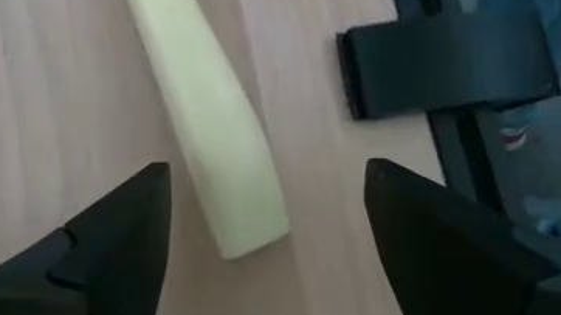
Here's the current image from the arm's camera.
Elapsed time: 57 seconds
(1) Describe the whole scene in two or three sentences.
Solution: A pale yellow-green, bar-like object lies on a light wood-grain surface, with a dark gripper finger on either side of its near end. At the upper right, a black rectangular piece sits over the edge of the surface. Beyond that edge is a dark, bluish, blurry area.
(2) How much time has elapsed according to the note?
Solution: 57 seconds
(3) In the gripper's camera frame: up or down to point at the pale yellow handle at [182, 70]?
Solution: up
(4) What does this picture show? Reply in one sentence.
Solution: Two dark gripper fingers are positioned around the end of a long, pale yellow-green object on a light wooden surface.
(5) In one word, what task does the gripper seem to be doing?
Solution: Grasping
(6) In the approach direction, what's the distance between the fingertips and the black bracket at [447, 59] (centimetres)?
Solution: 3.3
